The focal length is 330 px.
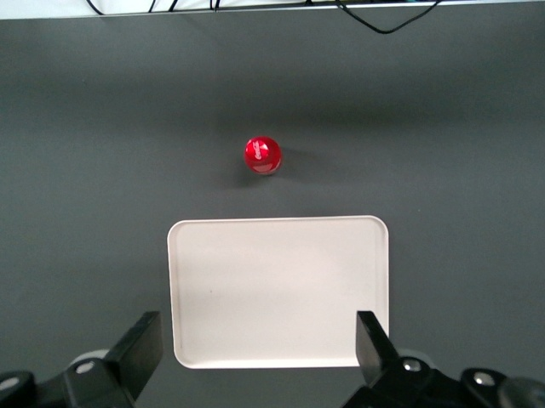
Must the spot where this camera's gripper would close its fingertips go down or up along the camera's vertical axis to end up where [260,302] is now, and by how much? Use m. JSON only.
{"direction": "down", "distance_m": 0.117}

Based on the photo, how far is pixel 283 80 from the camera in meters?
0.55

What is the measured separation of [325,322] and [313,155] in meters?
0.29

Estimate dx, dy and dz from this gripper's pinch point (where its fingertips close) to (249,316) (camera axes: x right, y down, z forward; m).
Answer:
(-0.036, 0.142, 0.415)

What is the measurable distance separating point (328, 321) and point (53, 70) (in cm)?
64.3

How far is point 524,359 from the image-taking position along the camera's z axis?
1.861 ft

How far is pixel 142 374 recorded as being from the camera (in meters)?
0.12

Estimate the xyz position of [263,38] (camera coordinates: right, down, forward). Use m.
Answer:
(-0.022, -0.280, 0.549)

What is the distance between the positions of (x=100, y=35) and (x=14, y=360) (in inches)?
23.52

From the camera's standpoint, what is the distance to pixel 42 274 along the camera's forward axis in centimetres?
57.7

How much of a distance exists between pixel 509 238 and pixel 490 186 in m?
0.10

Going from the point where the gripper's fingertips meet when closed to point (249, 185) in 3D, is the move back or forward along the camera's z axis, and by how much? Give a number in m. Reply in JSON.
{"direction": "forward", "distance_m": 0.406}

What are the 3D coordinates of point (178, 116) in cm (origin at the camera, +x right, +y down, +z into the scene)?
(-16.7, -15.1, 55.8)

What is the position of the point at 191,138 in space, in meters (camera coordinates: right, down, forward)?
(-0.146, -0.114, 0.560)

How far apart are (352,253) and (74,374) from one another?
0.51 meters

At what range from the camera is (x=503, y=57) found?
1.783ft

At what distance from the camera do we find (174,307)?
0.57 m

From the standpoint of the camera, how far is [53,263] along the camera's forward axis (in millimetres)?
576

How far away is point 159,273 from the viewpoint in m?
0.57

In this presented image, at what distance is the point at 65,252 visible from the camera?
0.57m

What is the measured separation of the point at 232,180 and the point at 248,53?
0.712 ft

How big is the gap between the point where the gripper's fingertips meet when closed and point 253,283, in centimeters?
42.2
